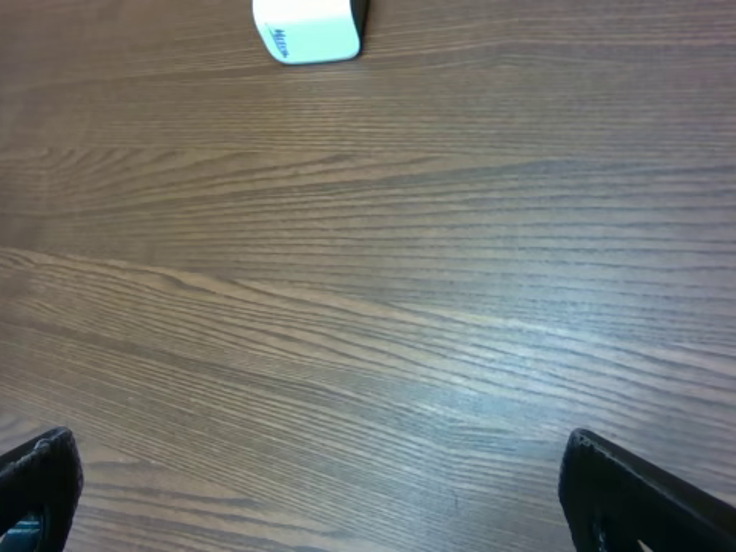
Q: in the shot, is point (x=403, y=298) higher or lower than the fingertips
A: higher
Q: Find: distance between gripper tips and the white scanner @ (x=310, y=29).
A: 40.5 centimeters
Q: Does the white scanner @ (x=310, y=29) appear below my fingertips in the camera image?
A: no
